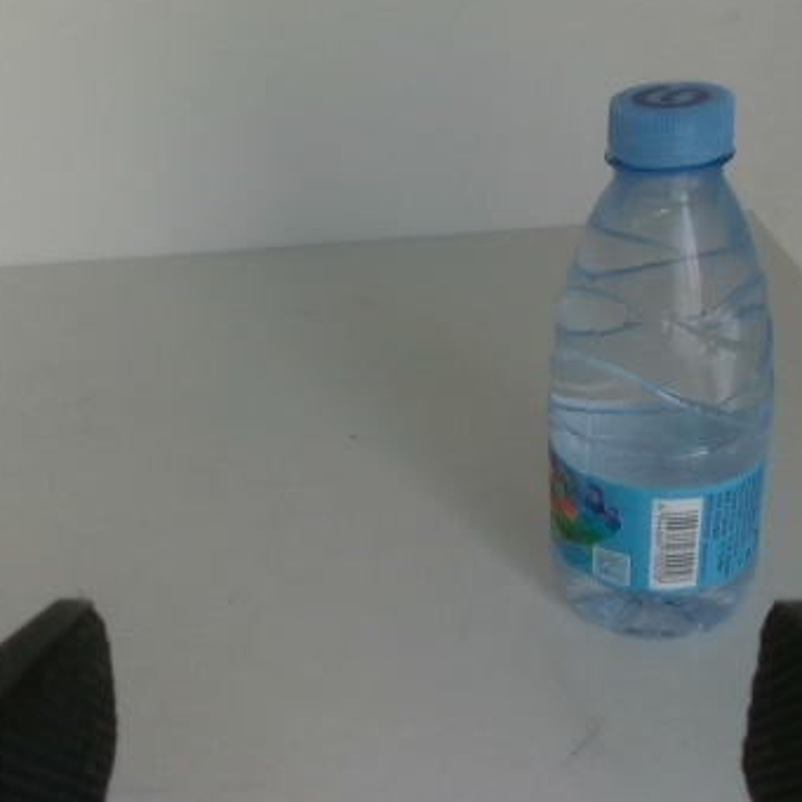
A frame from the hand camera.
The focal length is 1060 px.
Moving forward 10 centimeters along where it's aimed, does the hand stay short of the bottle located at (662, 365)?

Yes.

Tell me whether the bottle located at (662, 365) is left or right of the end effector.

Right.

